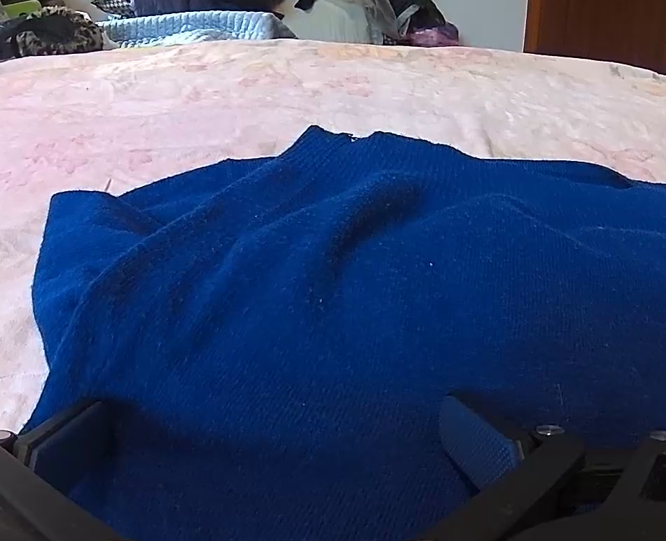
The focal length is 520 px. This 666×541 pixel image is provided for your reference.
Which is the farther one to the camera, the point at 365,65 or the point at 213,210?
the point at 365,65

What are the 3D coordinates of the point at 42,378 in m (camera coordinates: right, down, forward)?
(-0.103, 0.039, 0.164)

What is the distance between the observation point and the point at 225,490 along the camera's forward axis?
5.09 inches

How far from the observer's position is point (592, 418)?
0.141m

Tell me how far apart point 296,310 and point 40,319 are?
0.092m

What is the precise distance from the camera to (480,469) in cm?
11.4

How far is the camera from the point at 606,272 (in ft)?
0.587

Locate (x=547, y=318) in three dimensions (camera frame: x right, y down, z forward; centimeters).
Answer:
(7.2, 1.6, 16.6)

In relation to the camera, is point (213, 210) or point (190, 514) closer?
point (190, 514)

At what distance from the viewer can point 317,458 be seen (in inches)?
5.37

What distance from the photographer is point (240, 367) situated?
5.96 inches

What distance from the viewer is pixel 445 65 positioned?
55.1 centimetres

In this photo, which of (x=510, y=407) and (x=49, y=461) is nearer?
(x=49, y=461)

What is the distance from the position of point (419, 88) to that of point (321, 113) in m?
0.125

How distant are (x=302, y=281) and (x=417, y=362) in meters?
0.045

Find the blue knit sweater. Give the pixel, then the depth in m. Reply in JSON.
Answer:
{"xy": [386, 301], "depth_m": 0.170}

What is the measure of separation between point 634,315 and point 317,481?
123 millimetres

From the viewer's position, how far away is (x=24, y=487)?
0.069 m
